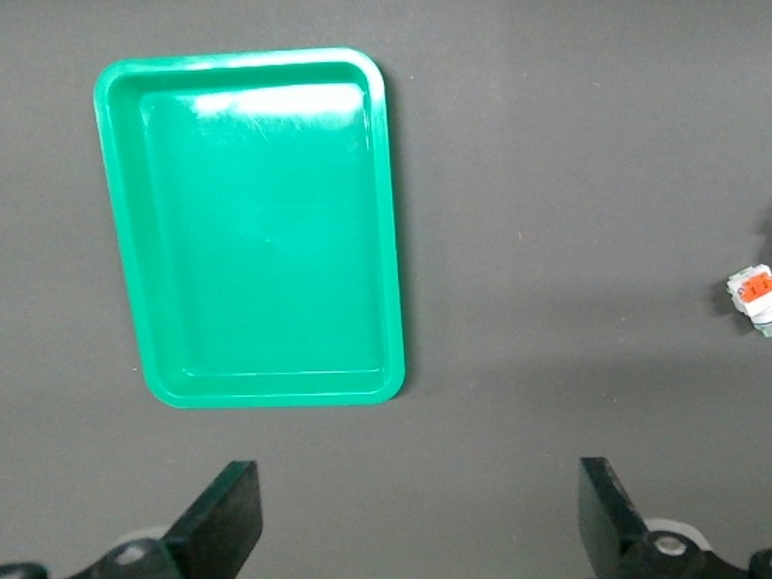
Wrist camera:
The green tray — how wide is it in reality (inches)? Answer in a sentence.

The physical width of the green tray comes out to 10.4 inches.

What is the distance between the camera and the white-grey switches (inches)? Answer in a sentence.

The image puts the white-grey switches at a depth of 19.7 inches.

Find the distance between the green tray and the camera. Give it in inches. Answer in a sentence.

The green tray has a depth from the camera of 21.0 inches.

